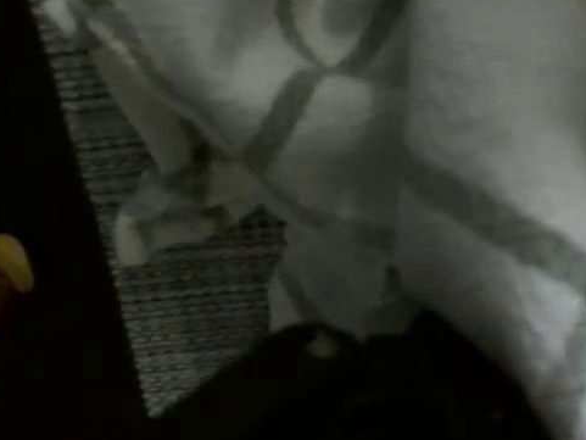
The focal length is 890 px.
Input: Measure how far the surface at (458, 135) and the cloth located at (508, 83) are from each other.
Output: 0.9cm
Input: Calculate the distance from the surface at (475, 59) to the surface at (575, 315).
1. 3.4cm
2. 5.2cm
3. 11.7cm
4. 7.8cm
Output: 1
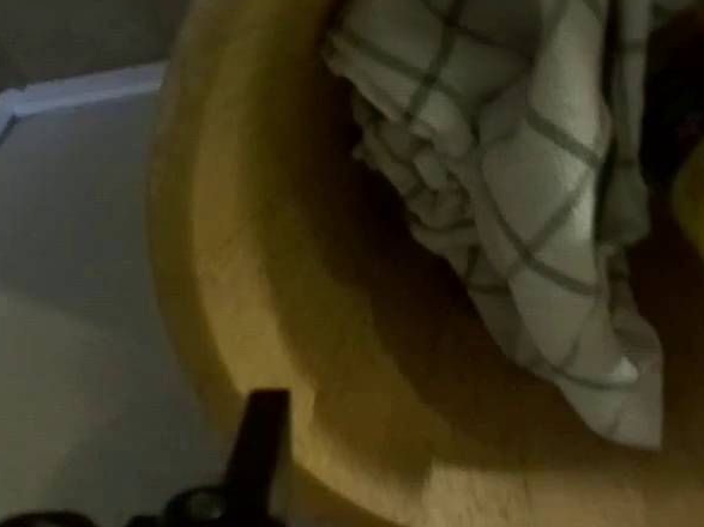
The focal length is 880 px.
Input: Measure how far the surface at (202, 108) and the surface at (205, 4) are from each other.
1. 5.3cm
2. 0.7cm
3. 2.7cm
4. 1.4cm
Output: 3
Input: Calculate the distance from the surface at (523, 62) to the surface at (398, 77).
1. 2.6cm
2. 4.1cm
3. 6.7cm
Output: 2
